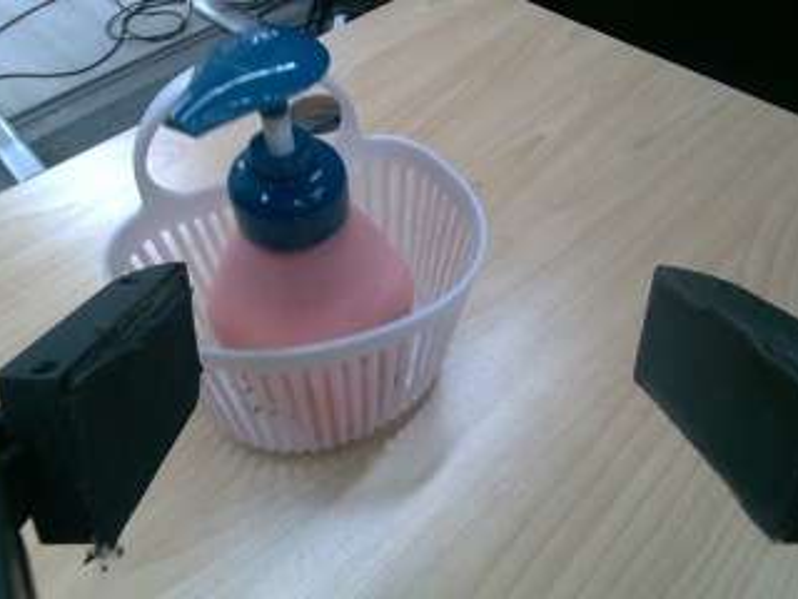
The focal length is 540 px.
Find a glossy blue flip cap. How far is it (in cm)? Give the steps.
Location: (268, 63)
Opposite edges: (185, 93), (324, 53)
Apparent size = √((324 - 185)² + (93 - 53)²) = 145 px
Real size ≈ 3.6 cm
Depth = focal length × real size / apparent size = 540 × 3.6 / 145 = 13.4 cm
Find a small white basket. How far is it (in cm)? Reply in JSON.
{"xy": [300, 398], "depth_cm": 19.7}
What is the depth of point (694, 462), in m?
0.244
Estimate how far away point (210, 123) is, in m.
0.124
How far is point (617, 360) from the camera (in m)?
0.275
